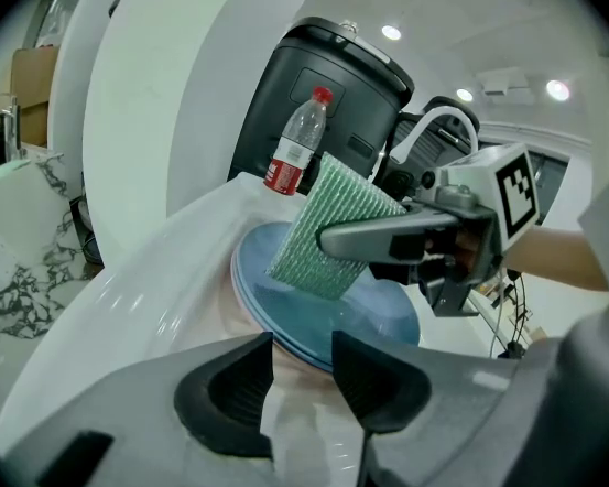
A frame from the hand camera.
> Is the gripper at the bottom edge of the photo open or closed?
It is open, with a gap between its two black fingertips.
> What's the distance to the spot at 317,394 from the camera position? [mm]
about 112 mm
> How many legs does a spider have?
A spider has eight legs.
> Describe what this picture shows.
A gripper with black fingertips reaches toward blue dishware on a white surface, while another gripper holds a light green textured pad over it and a clear bottle stands behind.
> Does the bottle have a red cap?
Yes, it does.
